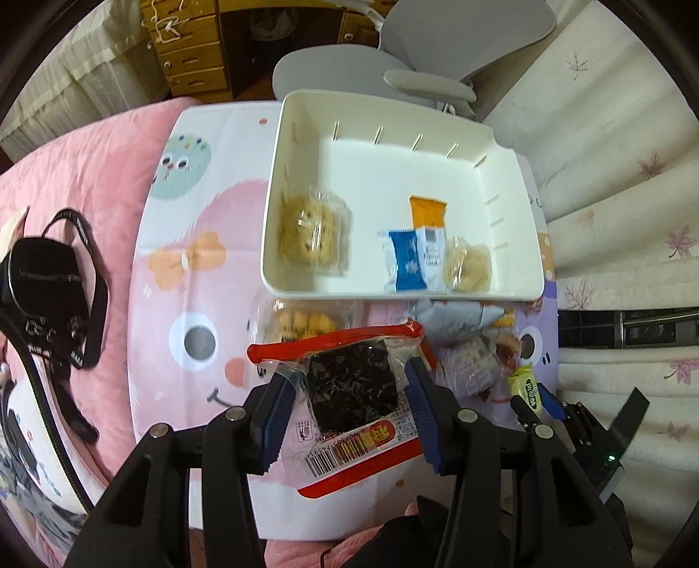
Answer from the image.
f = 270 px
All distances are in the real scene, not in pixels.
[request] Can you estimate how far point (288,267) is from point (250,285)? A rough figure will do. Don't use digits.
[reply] five centimetres
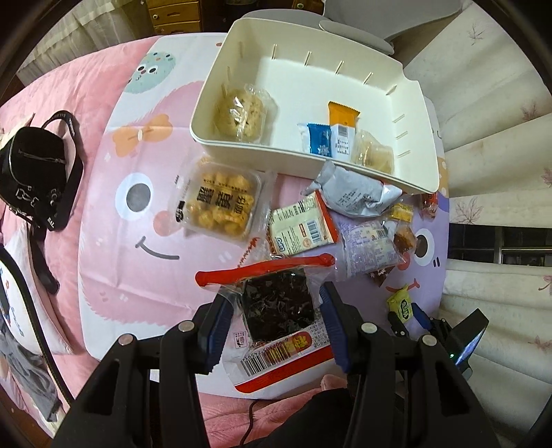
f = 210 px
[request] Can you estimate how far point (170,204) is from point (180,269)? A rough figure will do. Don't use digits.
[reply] nine centimetres
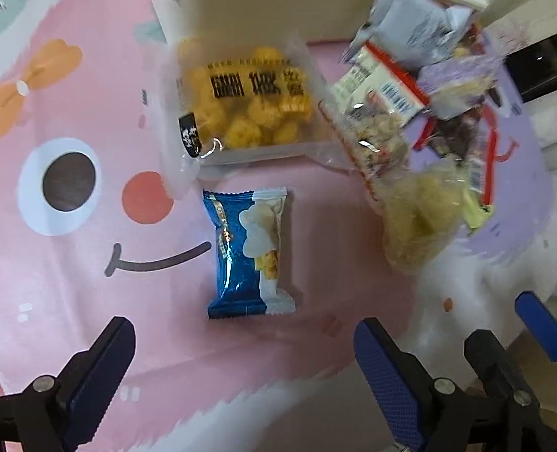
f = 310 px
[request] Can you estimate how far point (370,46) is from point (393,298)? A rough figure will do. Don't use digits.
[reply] twenty centimetres
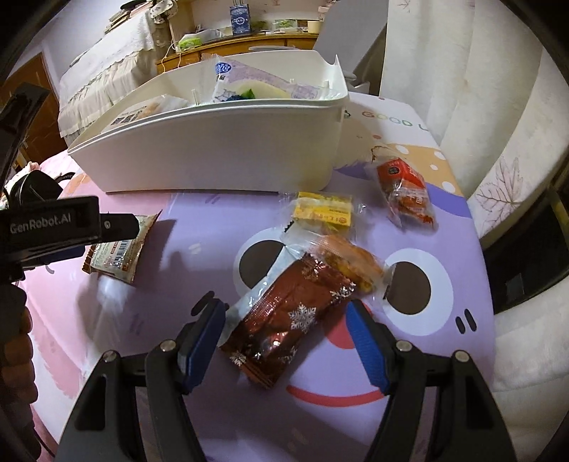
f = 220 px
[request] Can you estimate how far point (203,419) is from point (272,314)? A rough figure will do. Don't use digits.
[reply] nine centimetres
